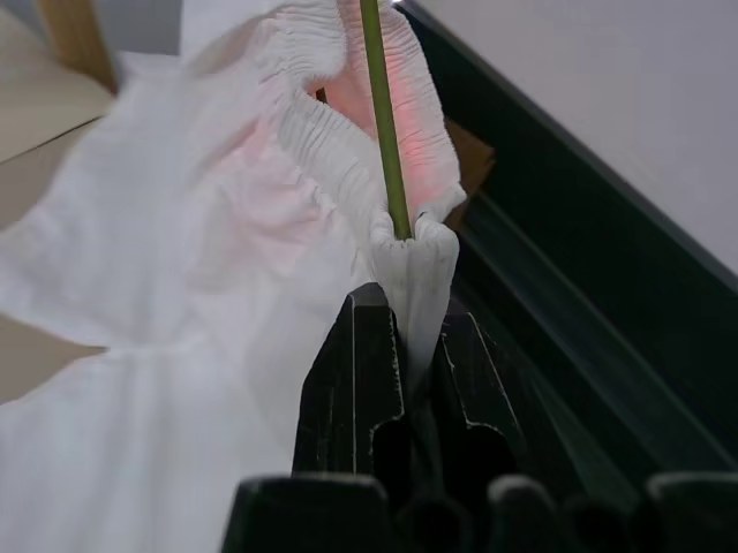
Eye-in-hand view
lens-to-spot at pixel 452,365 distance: 6.6 centimeters.
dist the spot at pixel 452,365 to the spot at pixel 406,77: 7.5 centimeters.
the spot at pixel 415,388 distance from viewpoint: 7.0 centimeters.
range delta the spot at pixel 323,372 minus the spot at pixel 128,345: -21.3 centimeters.
